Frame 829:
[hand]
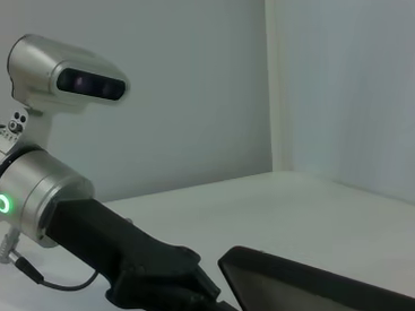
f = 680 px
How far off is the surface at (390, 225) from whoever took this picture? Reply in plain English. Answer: Measured from the camera, the surface at (390, 225) is 68.6 centimetres away.
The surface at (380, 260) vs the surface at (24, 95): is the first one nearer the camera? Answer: no
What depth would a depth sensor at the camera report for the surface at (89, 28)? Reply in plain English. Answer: The surface at (89, 28) appears at a camera distance of 77.6 centimetres.
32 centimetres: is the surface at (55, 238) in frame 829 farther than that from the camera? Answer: yes
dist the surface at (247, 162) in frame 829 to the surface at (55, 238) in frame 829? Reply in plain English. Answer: The surface at (247, 162) in frame 829 and the surface at (55, 238) in frame 829 are 51.7 centimetres apart.
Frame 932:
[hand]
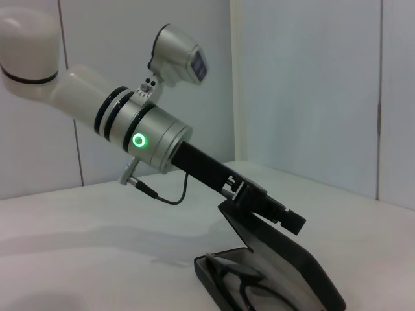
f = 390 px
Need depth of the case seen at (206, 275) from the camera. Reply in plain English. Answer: The case seen at (206, 275) appears at a camera distance of 39.9 centimetres.
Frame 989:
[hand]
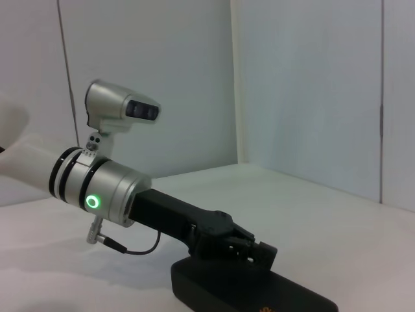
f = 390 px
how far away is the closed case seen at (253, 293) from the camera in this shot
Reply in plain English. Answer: The depth of the closed case seen at (253, 293) is 34.2 centimetres.
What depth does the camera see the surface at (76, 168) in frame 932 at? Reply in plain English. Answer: Relative to the camera, the surface at (76, 168) in frame 932 sits at a depth of 75.6 centimetres.
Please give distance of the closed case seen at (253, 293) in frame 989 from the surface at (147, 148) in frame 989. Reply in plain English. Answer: The estimated distance from the surface at (147, 148) in frame 989 to the closed case seen at (253, 293) in frame 989 is 52.3 centimetres.
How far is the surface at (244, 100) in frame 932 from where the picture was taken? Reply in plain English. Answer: The distance from the camera to the surface at (244, 100) in frame 932 is 88.3 centimetres.
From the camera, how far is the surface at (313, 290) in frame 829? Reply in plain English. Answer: The depth of the surface at (313, 290) in frame 829 is 35.0 centimetres.
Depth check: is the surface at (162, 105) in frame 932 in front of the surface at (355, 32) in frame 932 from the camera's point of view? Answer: no
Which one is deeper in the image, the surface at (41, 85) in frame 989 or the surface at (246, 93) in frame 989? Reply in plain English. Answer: Between the surface at (41, 85) in frame 989 and the surface at (246, 93) in frame 989, the one that lies farther from the camera is the surface at (246, 93) in frame 989.
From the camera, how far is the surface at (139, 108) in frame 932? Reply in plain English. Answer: Relative to the camera, the surface at (139, 108) in frame 932 sits at a depth of 34.7 centimetres.
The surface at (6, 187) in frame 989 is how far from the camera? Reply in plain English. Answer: From the look of it, the surface at (6, 187) in frame 989 is 69.5 centimetres from the camera.
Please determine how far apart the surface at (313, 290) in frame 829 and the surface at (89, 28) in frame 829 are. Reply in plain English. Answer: The distance from the surface at (313, 290) in frame 829 to the surface at (89, 28) in frame 829 is 51.2 centimetres.
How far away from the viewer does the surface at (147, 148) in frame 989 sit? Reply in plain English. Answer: The distance from the camera to the surface at (147, 148) in frame 989 is 81.7 centimetres.
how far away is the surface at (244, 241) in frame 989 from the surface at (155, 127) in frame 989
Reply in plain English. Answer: The 3D distance between the surface at (155, 127) in frame 989 and the surface at (244, 241) in frame 989 comes to 48.7 centimetres.
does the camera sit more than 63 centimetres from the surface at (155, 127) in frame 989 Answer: yes
